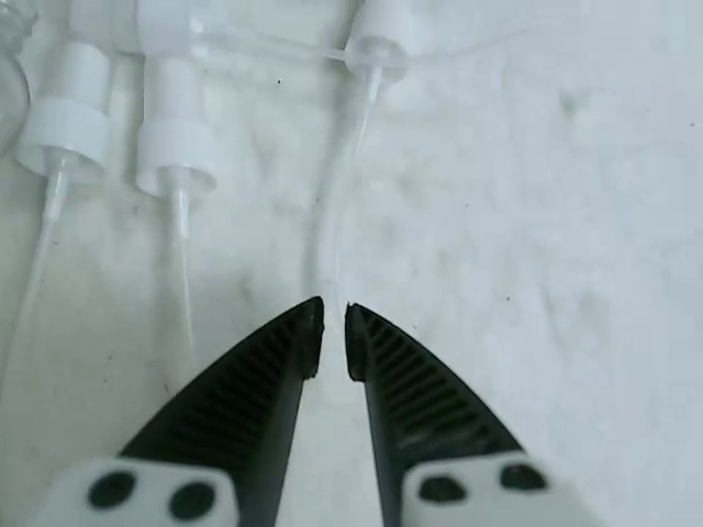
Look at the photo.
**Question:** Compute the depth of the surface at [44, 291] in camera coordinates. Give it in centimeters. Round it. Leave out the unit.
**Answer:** 15

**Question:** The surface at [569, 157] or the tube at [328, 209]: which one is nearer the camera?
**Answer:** tube at [328, 209]

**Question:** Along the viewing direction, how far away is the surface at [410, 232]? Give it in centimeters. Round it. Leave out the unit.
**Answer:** 18

